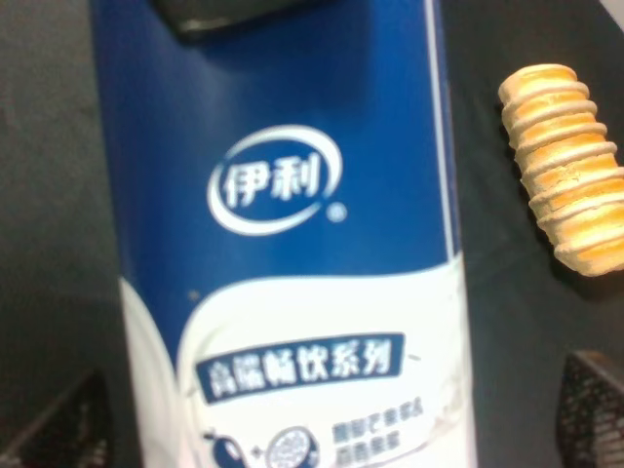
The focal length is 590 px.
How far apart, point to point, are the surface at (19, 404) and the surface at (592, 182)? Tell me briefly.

Approximately 357 mm.

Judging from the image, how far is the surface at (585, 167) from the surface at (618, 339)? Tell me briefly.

Looks like 115 mm.

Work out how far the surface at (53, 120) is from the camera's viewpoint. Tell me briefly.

Looks like 347 mm.

